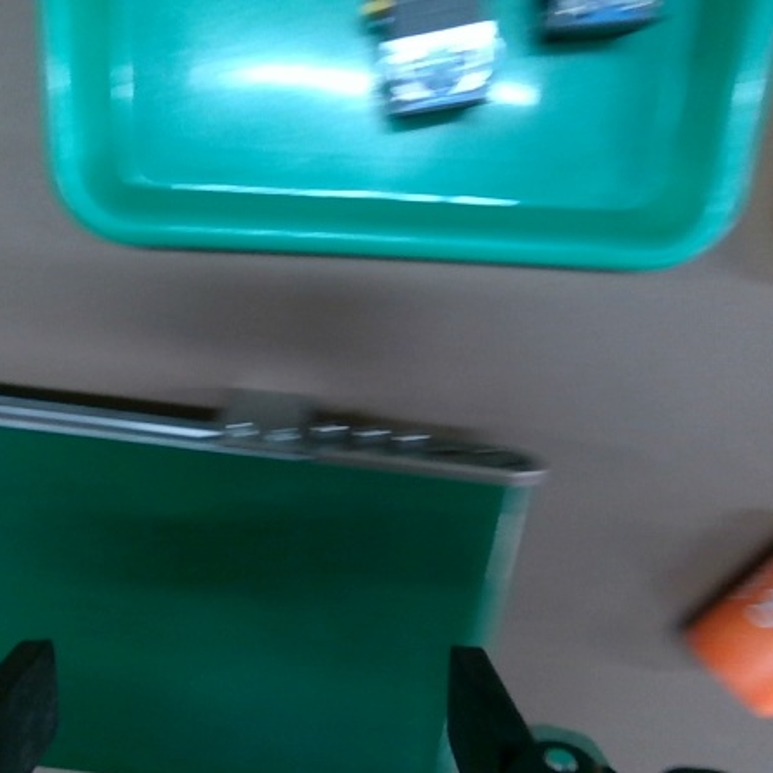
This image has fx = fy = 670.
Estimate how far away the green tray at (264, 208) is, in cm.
24.0
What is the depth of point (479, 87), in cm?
23.1
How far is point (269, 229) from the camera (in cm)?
25.4
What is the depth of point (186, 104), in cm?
26.0
